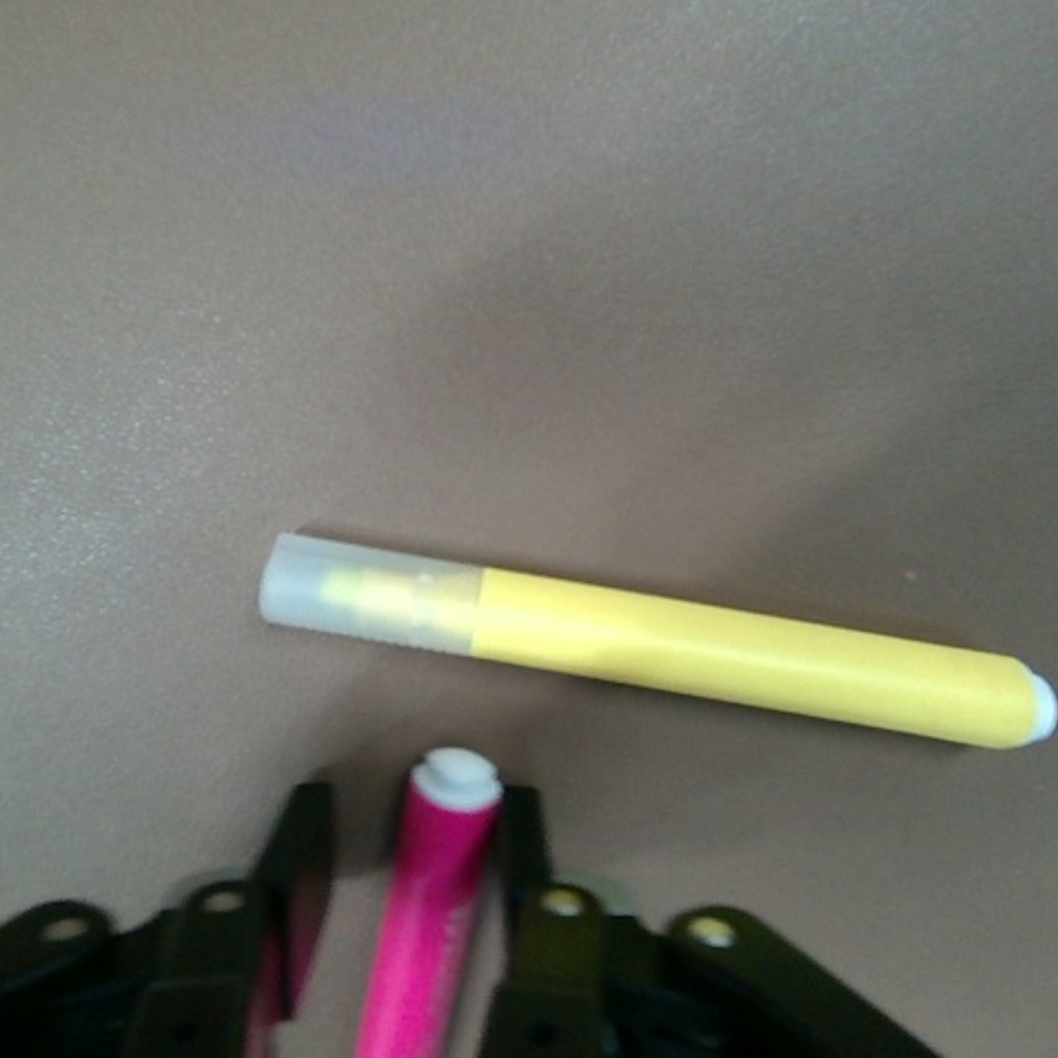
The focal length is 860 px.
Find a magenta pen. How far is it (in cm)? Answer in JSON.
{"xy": [442, 894], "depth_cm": 14.9}
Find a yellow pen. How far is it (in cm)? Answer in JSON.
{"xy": [650, 642], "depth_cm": 14.6}
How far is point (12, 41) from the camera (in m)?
0.139
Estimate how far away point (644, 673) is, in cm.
14.6
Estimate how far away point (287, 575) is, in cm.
14.5
